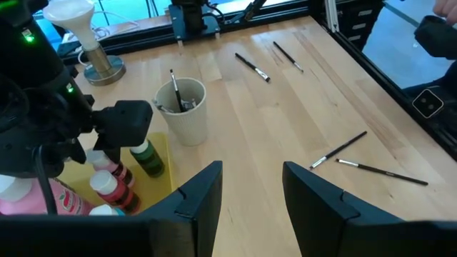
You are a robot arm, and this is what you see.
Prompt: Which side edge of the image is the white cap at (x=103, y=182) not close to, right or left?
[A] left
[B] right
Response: B

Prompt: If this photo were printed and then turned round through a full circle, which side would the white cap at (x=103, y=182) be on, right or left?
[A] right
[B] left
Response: B

